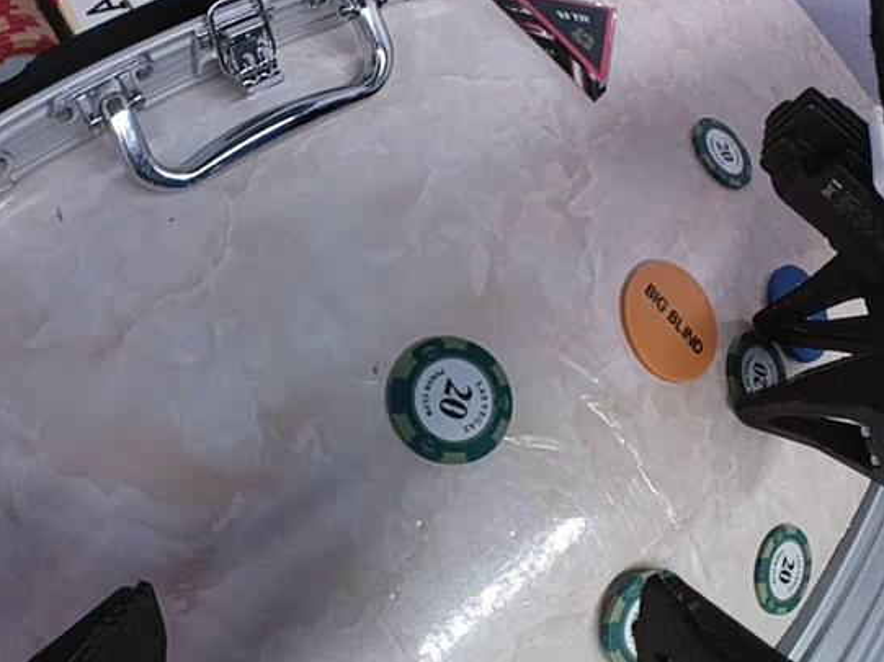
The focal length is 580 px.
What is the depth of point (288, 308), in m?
0.175
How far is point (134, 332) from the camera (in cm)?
16.1
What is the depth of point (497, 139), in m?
0.212
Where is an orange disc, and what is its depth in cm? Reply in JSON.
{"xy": [667, 309], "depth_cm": 20.7}
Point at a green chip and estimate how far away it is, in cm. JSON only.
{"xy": [448, 393], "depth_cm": 17.7}
